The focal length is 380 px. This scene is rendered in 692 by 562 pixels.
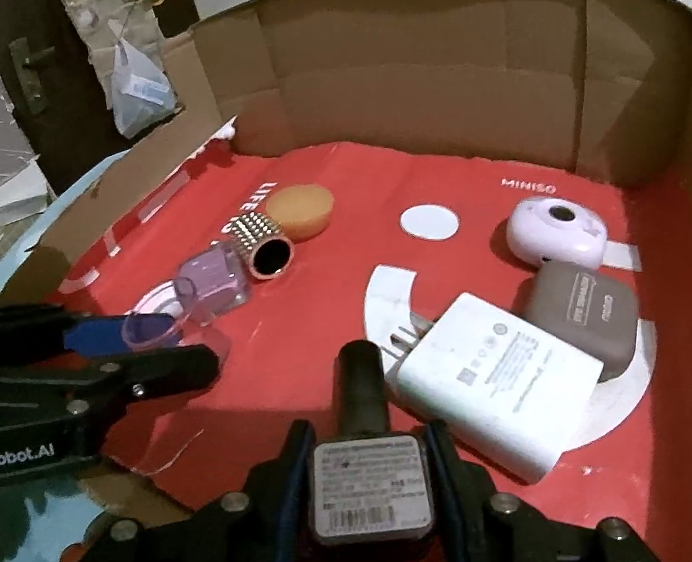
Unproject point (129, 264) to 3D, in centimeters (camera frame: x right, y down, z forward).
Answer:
(-14.9, -1.6, 23.5)

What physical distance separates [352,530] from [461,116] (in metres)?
0.239

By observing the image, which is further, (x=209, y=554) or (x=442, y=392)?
(x=442, y=392)

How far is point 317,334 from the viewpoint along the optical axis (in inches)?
6.45

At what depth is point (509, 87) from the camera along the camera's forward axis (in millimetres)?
199

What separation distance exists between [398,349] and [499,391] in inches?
2.08

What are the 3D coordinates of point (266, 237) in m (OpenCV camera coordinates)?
(-0.039, -0.022, 0.186)

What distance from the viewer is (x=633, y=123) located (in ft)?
0.558

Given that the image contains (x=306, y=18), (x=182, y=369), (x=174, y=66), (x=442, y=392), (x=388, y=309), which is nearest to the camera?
(x=442, y=392)

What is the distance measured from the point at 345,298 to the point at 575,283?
101mm

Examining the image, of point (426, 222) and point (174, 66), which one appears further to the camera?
point (174, 66)

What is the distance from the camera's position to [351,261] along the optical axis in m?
0.192

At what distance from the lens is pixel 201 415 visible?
5.72 inches

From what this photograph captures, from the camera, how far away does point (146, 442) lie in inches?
5.29

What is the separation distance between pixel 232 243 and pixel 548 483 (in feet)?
0.596

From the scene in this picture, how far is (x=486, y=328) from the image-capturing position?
0.121m

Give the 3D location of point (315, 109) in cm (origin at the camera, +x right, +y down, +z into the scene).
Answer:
(-2.4, -13.0, 26.8)

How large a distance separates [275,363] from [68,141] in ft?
3.748

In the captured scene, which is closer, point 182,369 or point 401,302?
point 182,369

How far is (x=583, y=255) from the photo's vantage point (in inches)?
5.72

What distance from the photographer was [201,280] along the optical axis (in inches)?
7.00

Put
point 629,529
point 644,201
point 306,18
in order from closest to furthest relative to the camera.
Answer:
point 629,529
point 644,201
point 306,18

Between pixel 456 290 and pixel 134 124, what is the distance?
1198mm
